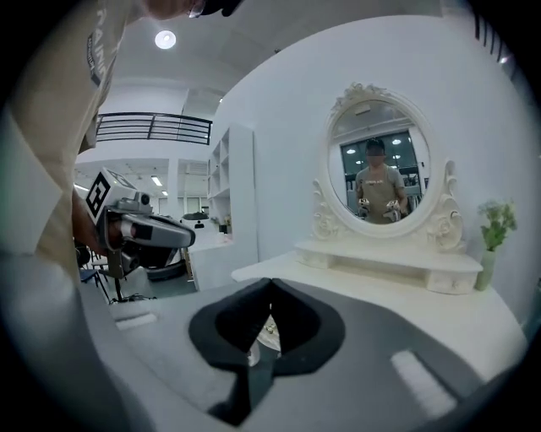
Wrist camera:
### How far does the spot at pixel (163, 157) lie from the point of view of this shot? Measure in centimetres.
236.7 centimetres

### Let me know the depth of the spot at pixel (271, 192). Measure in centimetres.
105.9 centimetres

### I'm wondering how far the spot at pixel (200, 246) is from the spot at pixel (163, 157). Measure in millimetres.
2870 millimetres

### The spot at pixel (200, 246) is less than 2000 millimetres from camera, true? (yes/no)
yes

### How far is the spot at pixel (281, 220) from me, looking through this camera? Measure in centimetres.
98.1 centimetres

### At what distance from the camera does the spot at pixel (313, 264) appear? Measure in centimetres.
56.0 centimetres

